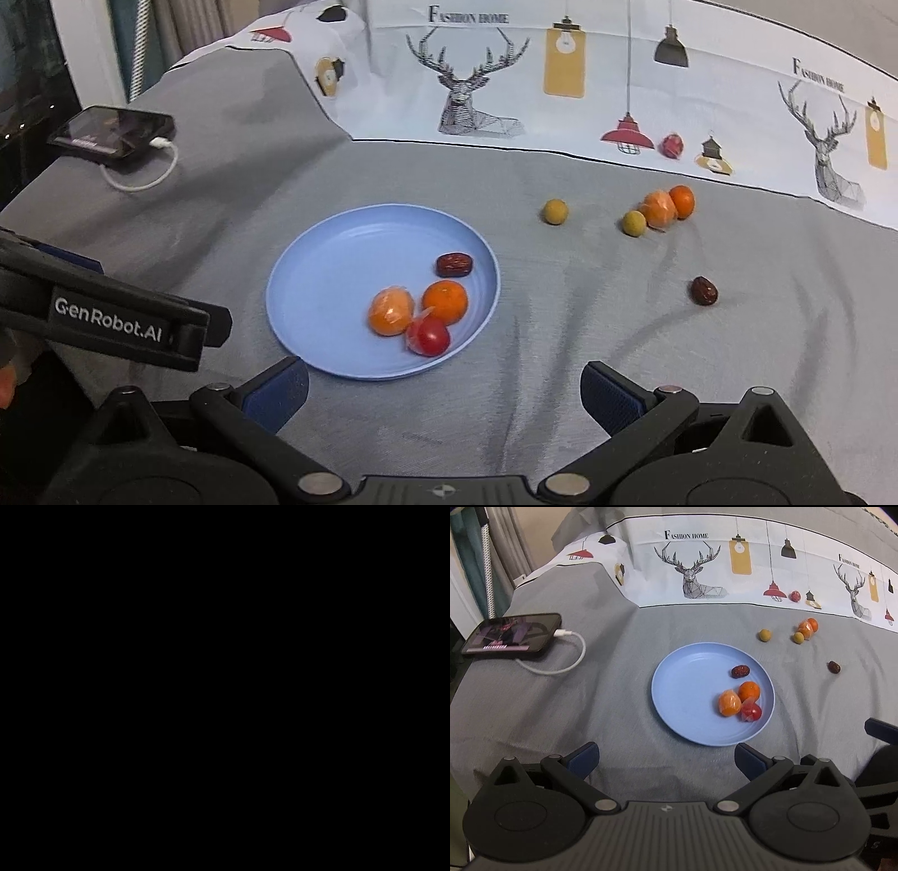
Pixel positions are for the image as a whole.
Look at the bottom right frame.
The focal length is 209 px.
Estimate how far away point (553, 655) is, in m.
0.220
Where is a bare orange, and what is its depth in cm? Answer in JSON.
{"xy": [750, 691], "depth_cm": 30.9}
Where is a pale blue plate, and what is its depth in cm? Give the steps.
Pixel: (688, 689)
Opposite edges: (654, 671), (771, 717)
Span in pixels = sqrt((771 - 654)^2 + (717 - 671)^2) = 126 px
Real span ≈ 19.8 cm
Depth = focal length * real span / span in pixels = 209 * 19.8 / 126 = 32.8 cm
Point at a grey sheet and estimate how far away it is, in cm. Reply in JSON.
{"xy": [548, 703], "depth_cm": 20.4}
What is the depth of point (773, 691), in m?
0.308
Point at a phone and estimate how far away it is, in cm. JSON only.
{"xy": [512, 637], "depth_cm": 20.3}
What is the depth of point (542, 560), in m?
0.684
